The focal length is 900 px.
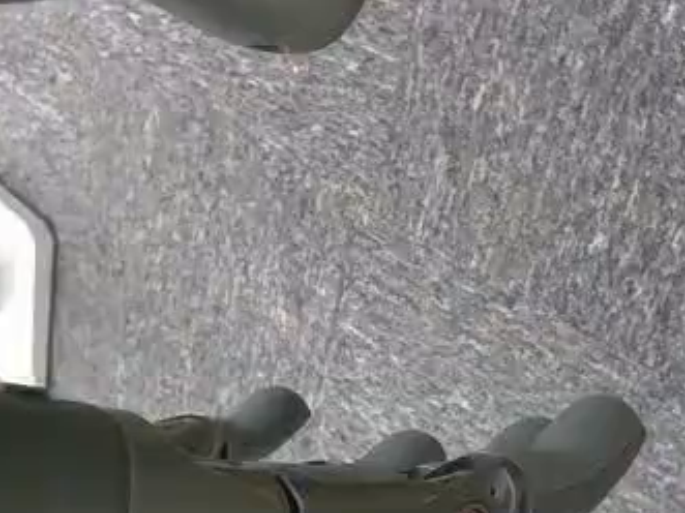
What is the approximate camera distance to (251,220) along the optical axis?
95.1 centimetres

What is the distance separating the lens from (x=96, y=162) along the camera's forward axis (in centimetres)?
112.9

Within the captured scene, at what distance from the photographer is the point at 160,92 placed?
39.44 inches

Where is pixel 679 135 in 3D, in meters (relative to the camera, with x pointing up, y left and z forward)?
(0.083, -0.233, 0.610)

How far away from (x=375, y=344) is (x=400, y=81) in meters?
0.252

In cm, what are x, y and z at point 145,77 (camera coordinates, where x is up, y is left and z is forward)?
(19.6, 21.5, 101.7)

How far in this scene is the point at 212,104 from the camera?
0.950 meters

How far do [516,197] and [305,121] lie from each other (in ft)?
0.790

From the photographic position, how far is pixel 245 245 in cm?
96.8

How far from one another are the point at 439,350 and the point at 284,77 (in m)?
0.298

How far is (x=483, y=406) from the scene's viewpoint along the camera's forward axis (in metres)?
0.786

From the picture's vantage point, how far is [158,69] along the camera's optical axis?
99.7cm

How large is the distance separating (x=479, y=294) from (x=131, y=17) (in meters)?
0.509

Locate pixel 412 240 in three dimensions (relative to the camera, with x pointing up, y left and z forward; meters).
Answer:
(0.013, -0.064, 0.802)

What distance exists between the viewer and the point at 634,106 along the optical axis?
628 mm

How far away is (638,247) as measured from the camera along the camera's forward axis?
0.650 meters

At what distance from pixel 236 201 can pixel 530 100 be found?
0.380 metres
